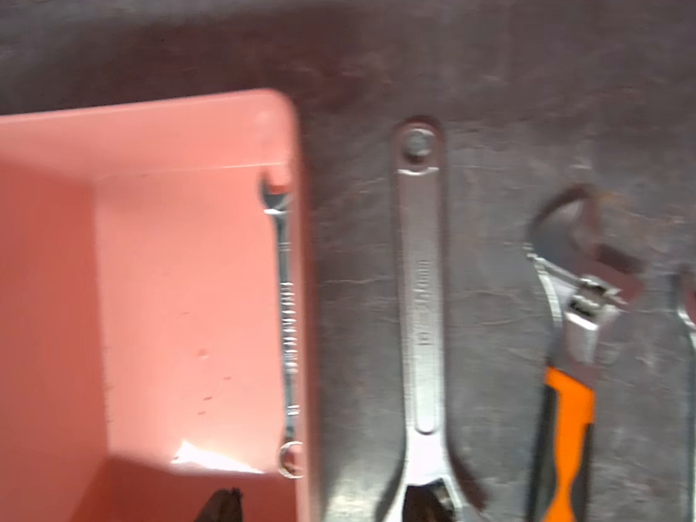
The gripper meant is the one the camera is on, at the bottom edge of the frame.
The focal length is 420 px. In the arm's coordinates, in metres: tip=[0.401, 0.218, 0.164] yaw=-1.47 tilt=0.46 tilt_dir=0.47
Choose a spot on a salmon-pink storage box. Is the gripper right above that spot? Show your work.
Salmon-pink storage box: pixel (110, 226)
Spot straight below the gripper: (365, 357)
Error right in the picture ~ -0.161 m
Error up in the picture ~ 0.073 m
Picture right, in the arm's axes = (cos(yaw), sin(yaw)) = (cos(-1.47), sin(-1.47)) = (0.101, -0.995)
Picture up, in the arm's axes = (-sin(yaw), cos(yaw)) = (0.995, 0.101)
Move = error right * picture right + error up * picture up = -0.161 * (0.101, -0.995) + 0.073 * (0.995, 0.101) = (0.056, 0.168) m
Goal = tip + move = (0.401, 0.218) + (0.056, 0.168) = (0.457, 0.386) m
Distance to move = sqrt(0.056**2 + 0.168**2) = 0.177 m
Lined up (within 0.02 m)? 0.177 >= 0.02, so no
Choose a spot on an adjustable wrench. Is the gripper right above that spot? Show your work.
Adjustable wrench: pixel (593, 289)
Spot straight below the gripper: (365, 357)
Error right in the picture ~ 0.119 m
Error up in the picture ~ 0.039 m
Picture right, in the arm's axes = (cos(yaw), sin(yaw)) = (cos(-1.47), sin(-1.47)) = (0.101, -0.995)
Picture up, in the arm's axes = (-sin(yaw), cos(yaw)) = (0.995, 0.101)
Move = error right * picture right + error up * picture up = 0.119 * (0.101, -0.995) + 0.039 * (0.995, 0.101) = (0.051, -0.114) m
Goal = tip + move = (0.401, 0.218) + (0.051, -0.114) = (0.452, 0.104) m
Distance to move = sqrt(0.051**2 + (-0.114)**2) = 0.125 m
Lined up (within 0.02 m)? 0.125 >= 0.02, so no
